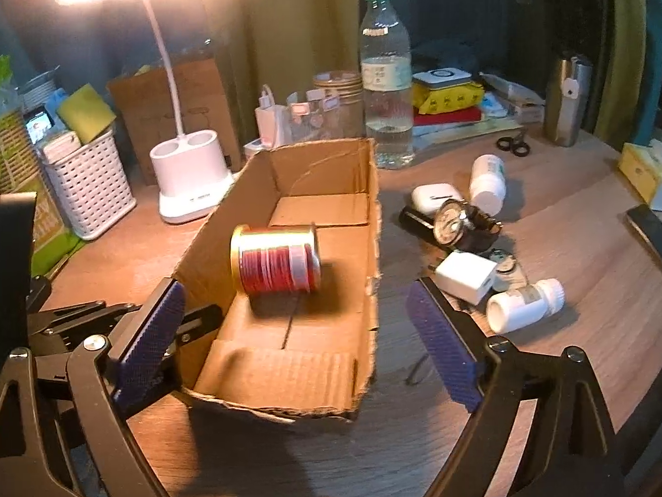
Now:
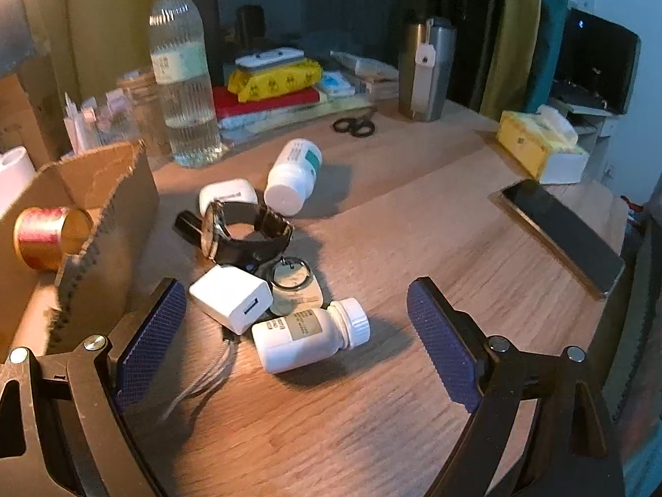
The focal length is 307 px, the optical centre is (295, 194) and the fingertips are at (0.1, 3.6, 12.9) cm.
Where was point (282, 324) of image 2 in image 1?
[517, 294]
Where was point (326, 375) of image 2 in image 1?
[530, 336]
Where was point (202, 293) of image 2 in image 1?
[450, 273]
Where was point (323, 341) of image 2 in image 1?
[541, 306]
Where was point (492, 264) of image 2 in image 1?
[621, 269]
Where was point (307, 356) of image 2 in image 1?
[533, 316]
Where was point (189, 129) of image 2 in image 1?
[390, 134]
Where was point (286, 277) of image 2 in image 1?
[499, 263]
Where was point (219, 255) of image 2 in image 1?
[459, 243]
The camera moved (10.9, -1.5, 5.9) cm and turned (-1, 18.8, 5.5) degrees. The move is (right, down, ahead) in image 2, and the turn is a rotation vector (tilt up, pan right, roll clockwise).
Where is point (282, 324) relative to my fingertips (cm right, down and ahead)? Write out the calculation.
Same point in image 1: (517, 294)
Lens distortion: too large to triangulate
Depth ≈ 15.4 cm
Right of the camera ≈ -0.7 cm
Down from the camera ≈ 7.0 cm
Offset = (right, down, depth) − fingertips = (-0.7, 7.0, 15.4) − (0.1, 3.6, 12.9) = (-0.8, 3.4, 2.5) cm
Between the fingers? no
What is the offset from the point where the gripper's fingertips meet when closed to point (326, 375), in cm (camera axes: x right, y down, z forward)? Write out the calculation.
Same point in image 1: (530, 336)
Lens distortion: too large to triangulate
Depth ≈ 15.5 cm
Right of the camera ≈ 1.8 cm
Down from the camera ≈ 10.5 cm
Offset = (right, down, depth) − fingertips = (1.8, 10.5, 15.5) − (0.1, 3.6, 12.9) = (1.7, 6.9, 2.6) cm
Between the fingers? no
